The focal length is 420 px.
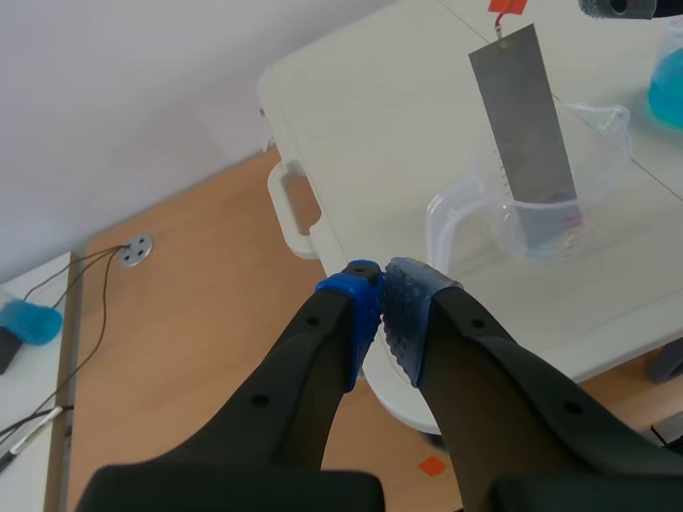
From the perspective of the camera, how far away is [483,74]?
0.28 meters

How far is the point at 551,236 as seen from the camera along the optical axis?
28.5 centimetres

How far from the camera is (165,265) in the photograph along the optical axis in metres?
0.75

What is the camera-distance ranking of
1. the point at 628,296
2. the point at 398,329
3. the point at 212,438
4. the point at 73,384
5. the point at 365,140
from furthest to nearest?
1. the point at 73,384
2. the point at 365,140
3. the point at 628,296
4. the point at 398,329
5. the point at 212,438

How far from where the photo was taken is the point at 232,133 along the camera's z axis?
80.4 centimetres

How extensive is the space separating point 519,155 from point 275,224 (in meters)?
0.48

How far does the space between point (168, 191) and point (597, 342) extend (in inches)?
31.66

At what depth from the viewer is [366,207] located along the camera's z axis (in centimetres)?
39.9

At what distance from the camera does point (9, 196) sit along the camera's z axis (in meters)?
0.74

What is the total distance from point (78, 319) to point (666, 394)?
86.6 centimetres

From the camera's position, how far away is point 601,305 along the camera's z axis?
0.29 meters

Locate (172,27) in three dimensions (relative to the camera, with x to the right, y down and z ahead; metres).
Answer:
(-0.264, -0.364, 0.636)

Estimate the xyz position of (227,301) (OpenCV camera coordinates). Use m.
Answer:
(-0.184, 0.058, 0.661)

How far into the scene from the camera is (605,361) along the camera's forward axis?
10.73 inches

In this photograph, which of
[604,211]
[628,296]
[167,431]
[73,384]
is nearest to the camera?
[628,296]

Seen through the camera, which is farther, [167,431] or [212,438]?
[167,431]

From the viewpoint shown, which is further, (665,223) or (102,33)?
(102,33)

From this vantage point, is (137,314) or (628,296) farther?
(137,314)

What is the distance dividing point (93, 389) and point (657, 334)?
72.2 cm

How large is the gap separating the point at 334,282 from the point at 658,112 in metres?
0.38

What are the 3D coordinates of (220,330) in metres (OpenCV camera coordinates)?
(-0.189, 0.100, 0.636)

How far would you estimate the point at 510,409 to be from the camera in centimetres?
7.1

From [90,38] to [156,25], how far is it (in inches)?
3.78
